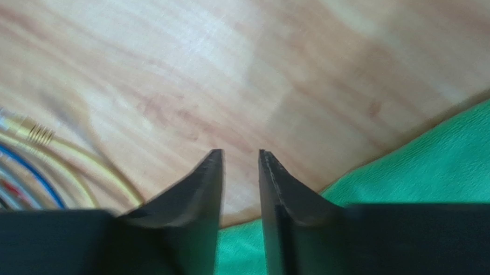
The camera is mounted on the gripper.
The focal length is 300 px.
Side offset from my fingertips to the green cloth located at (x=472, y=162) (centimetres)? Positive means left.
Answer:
-11.0
